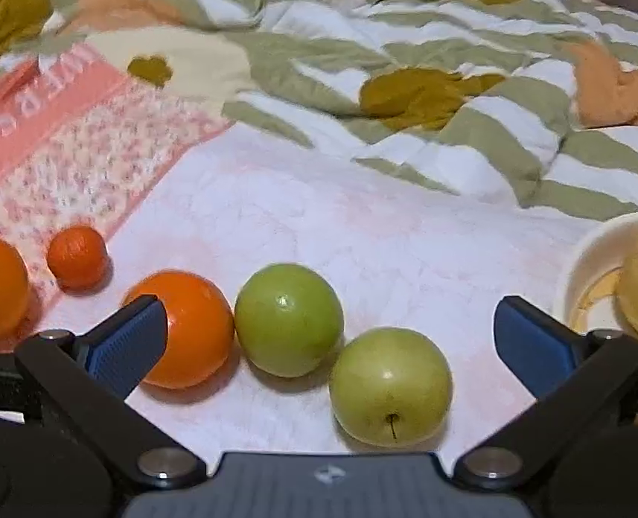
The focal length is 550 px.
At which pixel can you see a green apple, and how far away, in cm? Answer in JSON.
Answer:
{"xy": [390, 385], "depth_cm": 22.5}

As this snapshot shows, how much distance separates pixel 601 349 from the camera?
3.45 inches

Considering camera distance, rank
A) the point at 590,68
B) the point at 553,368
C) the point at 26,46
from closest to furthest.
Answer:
1. the point at 553,368
2. the point at 590,68
3. the point at 26,46

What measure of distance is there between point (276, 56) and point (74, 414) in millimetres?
749

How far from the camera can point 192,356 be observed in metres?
0.246

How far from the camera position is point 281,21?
864mm

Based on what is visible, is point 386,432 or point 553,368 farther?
point 386,432

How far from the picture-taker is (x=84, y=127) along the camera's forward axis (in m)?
0.397

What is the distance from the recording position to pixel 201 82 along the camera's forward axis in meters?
0.732

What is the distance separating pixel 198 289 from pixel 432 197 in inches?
7.41

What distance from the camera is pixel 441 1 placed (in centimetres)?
96.5

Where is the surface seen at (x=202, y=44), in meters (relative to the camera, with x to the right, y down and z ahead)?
(-0.171, -0.306, 0.746)

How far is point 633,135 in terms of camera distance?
28.63 inches

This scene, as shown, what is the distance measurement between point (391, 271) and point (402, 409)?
10.9 cm

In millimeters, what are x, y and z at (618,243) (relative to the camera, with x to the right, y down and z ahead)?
(180, -4, 302)

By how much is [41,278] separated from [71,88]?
0.209 m

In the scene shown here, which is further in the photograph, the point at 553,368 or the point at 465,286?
the point at 465,286

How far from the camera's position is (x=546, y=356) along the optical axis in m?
0.110
